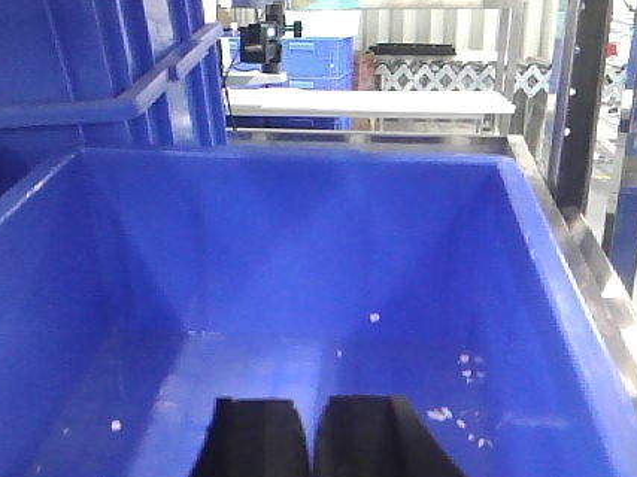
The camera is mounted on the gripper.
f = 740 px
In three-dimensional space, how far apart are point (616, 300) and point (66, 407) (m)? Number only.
0.468

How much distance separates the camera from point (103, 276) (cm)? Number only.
61.8

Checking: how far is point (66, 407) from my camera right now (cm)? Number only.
55.0

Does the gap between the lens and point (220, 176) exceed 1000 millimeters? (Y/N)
N

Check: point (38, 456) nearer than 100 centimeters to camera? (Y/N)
Y

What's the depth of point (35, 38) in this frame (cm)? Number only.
57.0

